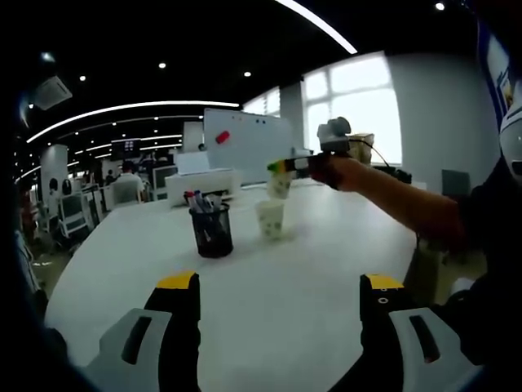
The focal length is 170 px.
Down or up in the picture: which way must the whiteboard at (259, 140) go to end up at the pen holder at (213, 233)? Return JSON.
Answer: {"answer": "down"}
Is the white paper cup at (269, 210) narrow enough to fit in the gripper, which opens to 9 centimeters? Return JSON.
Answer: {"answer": true}
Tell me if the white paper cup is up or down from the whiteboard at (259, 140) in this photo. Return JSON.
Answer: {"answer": "down"}
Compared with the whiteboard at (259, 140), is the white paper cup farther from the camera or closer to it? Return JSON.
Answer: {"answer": "closer"}
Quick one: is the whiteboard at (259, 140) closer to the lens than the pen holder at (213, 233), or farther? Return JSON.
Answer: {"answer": "farther"}
